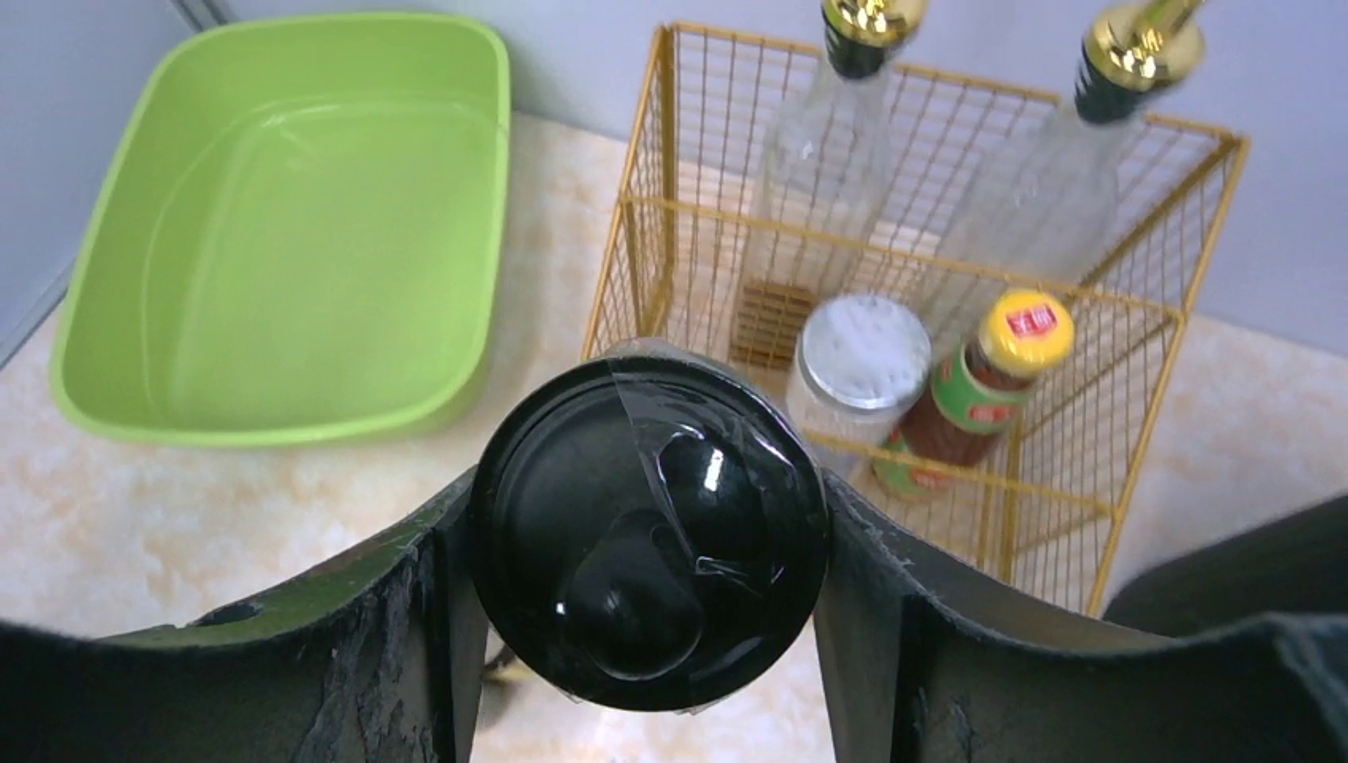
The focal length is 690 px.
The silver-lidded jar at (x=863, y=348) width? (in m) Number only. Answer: 0.056
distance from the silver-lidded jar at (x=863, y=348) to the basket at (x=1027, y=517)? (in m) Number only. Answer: 0.216
